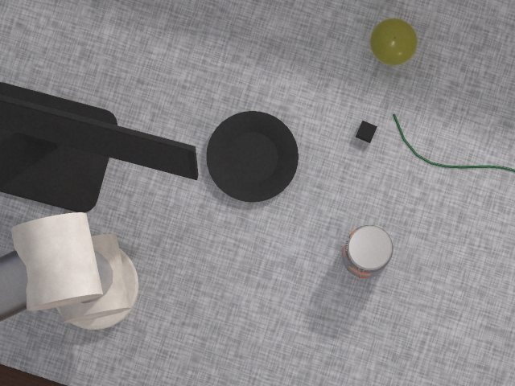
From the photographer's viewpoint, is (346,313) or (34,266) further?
(346,313)

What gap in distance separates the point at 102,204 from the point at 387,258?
1.552 feet

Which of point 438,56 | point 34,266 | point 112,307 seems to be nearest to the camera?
point 34,266

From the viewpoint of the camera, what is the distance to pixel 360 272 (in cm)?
367.3

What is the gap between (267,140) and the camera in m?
3.79

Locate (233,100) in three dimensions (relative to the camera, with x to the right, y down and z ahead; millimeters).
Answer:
(-38, -149, 3801)

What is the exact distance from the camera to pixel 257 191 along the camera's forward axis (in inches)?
148.49

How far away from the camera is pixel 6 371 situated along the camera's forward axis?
15.070 ft

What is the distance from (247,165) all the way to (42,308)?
1.974 feet

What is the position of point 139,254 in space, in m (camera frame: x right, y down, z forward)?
(-0.187, 0.098, 3.769)

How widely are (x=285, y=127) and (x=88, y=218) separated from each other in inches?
13.53

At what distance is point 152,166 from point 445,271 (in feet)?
1.68

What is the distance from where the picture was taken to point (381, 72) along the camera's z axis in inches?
149.96

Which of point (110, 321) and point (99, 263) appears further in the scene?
point (110, 321)

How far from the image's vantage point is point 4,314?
3.28 metres

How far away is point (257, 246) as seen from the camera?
3.77m

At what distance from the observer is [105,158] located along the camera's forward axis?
12.392 feet

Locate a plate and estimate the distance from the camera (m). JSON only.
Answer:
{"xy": [252, 156], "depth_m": 3.786}
